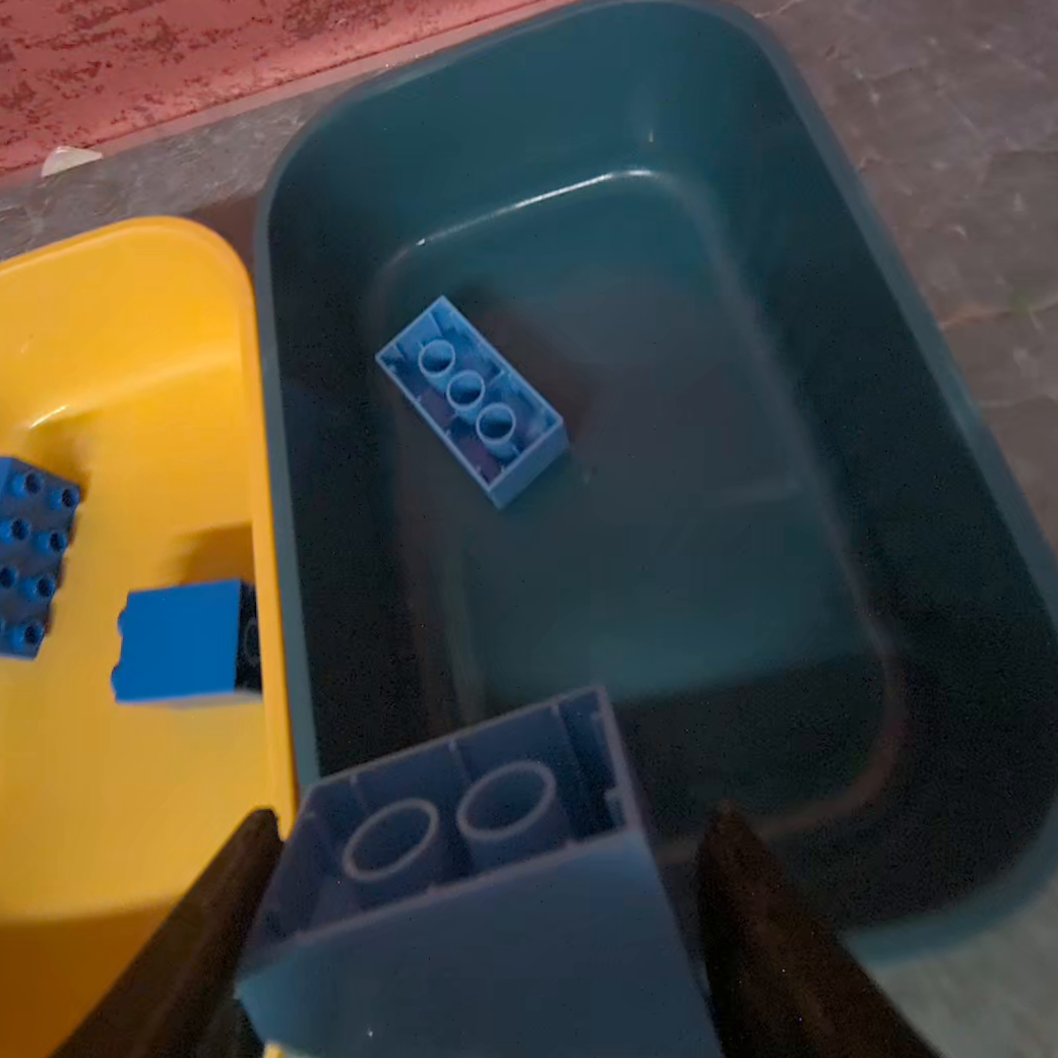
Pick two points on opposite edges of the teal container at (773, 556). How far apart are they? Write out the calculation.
Physical span ≈ 16.7 cm
Edge pixels: (292, 698), (952, 362)
Apparent span = √((952 − 292)² + (698 − 362)²) = 741 px
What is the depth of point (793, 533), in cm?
20.8
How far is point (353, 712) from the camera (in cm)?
18.1
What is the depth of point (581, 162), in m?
0.253
